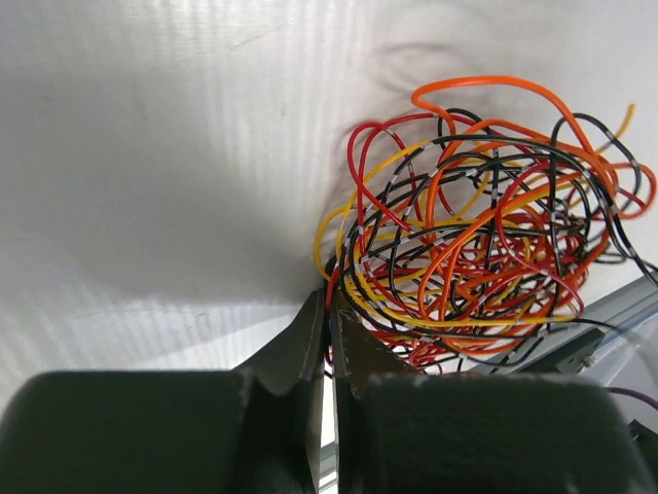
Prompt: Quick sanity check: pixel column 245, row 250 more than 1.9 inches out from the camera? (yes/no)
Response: yes

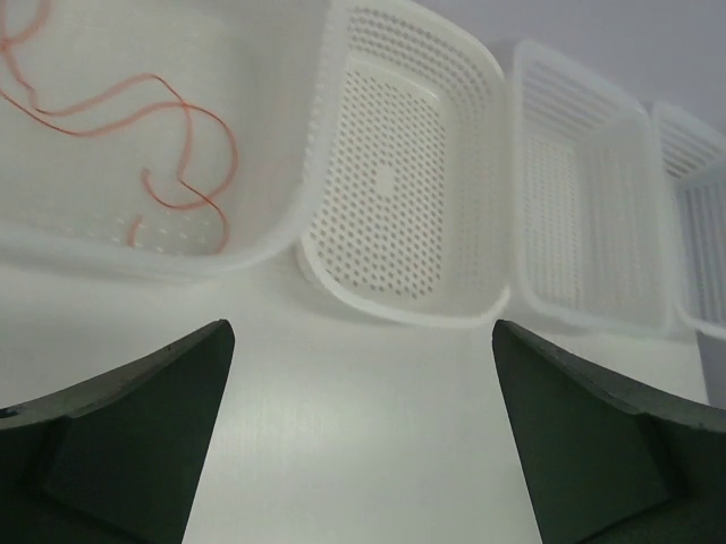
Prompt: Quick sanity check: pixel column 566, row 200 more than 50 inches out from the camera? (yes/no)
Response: no

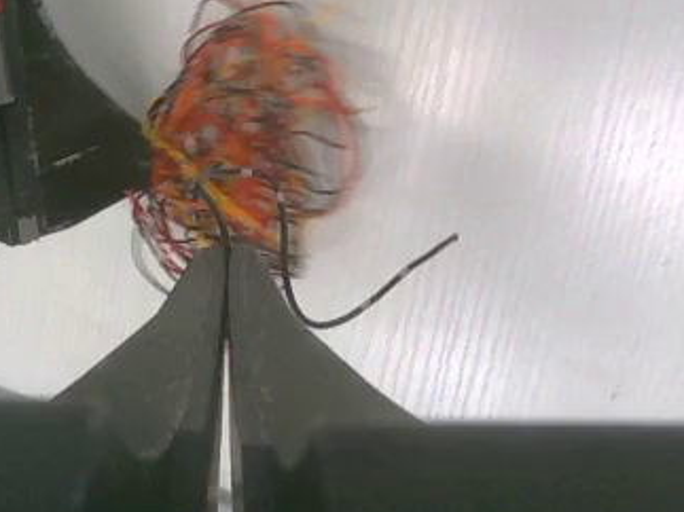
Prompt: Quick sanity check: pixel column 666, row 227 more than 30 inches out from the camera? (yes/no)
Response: no

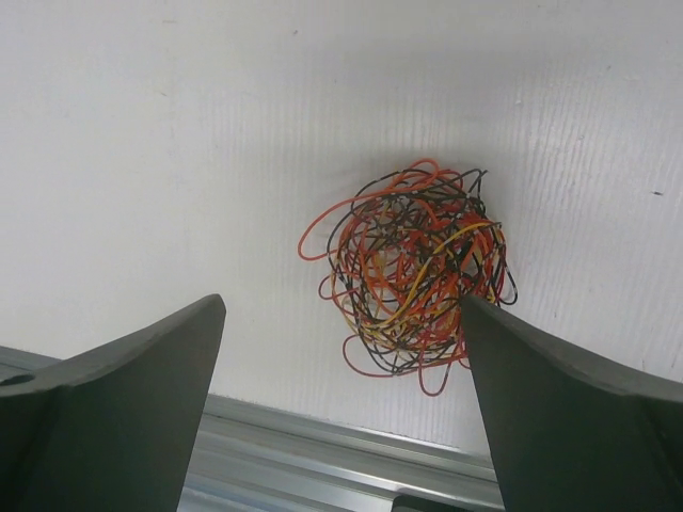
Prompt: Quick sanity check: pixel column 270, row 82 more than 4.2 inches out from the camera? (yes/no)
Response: yes

